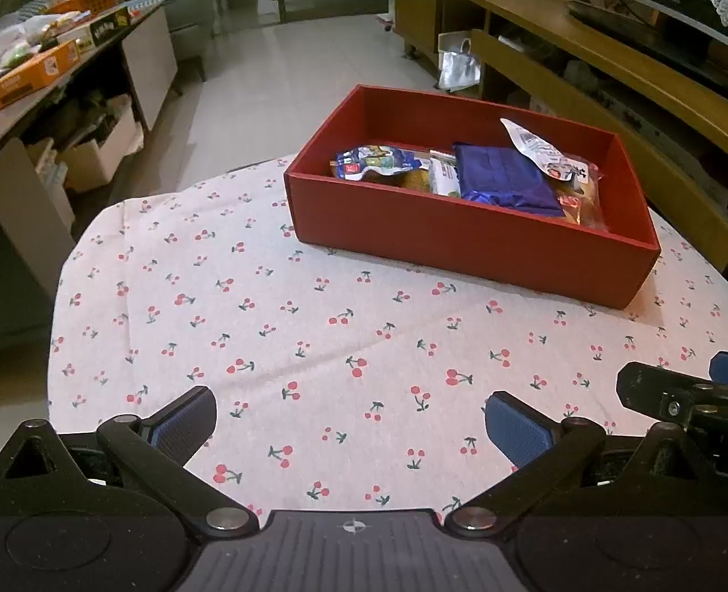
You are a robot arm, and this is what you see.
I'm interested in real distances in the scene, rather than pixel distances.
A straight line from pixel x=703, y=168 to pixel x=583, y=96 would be 21.2 cm long.
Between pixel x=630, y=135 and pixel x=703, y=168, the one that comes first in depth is pixel x=703, y=168.
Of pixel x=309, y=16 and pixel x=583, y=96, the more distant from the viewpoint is pixel x=309, y=16.
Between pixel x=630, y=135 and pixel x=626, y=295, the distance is 27.7 cm.
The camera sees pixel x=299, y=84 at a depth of 134.6 cm.
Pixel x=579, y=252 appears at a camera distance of 27.1 cm.
